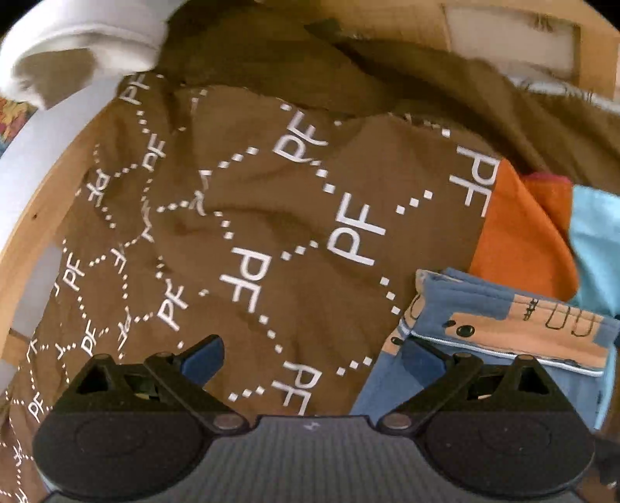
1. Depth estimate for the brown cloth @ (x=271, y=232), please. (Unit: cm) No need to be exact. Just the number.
16
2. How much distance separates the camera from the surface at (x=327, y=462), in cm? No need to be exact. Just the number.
5
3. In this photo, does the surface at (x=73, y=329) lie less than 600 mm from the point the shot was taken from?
Yes.
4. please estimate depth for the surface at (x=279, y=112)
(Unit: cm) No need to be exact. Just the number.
16
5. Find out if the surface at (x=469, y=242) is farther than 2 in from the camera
Yes.
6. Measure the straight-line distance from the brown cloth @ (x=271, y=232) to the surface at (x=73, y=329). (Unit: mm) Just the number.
273
